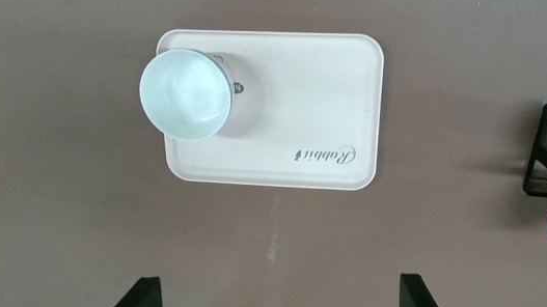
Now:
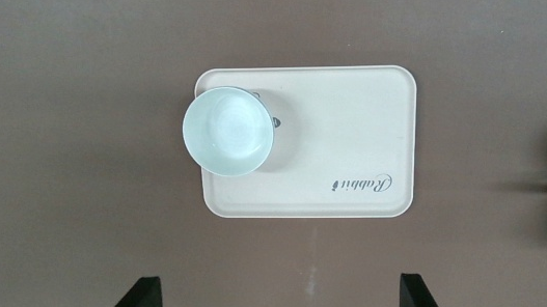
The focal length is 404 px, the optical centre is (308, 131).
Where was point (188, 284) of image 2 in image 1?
[153, 243]
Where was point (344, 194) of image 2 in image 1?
[306, 164]
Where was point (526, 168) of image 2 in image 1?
[495, 149]
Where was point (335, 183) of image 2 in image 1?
[298, 152]
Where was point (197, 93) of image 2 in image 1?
[158, 53]
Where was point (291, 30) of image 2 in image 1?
out of view
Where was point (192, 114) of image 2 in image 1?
[150, 75]
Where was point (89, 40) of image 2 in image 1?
out of view
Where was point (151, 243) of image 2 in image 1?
[116, 201]
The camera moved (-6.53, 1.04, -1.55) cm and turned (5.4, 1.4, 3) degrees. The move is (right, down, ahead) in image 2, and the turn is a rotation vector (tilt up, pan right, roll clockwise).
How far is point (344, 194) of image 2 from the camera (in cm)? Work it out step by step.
In image 1: (306, 164)
Lens distortion: small
Corrected for the turn = (306, 164) rotated by (-5.4, -1.4, -3) degrees = (299, 203)
Parallax in x = 299 - 344 = -45 px
Pixels from centre = 299 - 308 = -9 px
Depth = (focal length * move right - pixels from centre * move ahead) / parallax = (404 * (-6.53) - (-9) * (-1.55)) / (-45) = (-2638.12 - 13.95) / (-45) = -2652.07 / (-45) = 58.9 cm
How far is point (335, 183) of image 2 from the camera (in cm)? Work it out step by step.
In image 1: (298, 152)
Lens distortion: small
Corrected for the turn = (298, 152) rotated by (-5.4, -1.4, -3) degrees = (290, 191)
Parallax in x = 290 - 335 = -45 px
Pixels from centre = 290 - 308 = -18 px
Depth = (focal length * move right - pixels from centre * move ahead) / parallax = (404 * (-6.53) - (-18) * (-1.55)) / (-45) = (-2638.12 - 27.9) / (-45) = -2666.02 / (-45) = 59.2 cm
